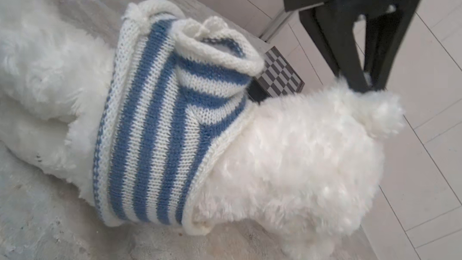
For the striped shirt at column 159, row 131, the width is 8 centimeters.
